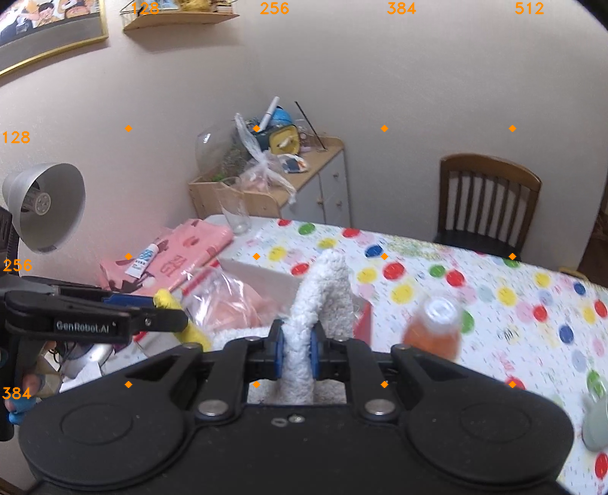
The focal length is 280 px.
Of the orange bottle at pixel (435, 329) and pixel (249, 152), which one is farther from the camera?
pixel (249, 152)
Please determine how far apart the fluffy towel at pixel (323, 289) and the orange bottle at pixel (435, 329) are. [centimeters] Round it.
15
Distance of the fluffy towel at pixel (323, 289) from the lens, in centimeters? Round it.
14
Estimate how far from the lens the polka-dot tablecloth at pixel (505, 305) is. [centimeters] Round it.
42
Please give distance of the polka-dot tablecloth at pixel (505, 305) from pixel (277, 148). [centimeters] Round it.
89
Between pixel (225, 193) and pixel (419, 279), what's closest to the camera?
pixel (419, 279)
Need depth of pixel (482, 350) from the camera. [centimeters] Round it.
36
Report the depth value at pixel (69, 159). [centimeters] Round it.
51
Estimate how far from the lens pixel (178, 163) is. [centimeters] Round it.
85
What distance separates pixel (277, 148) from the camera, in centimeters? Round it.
100
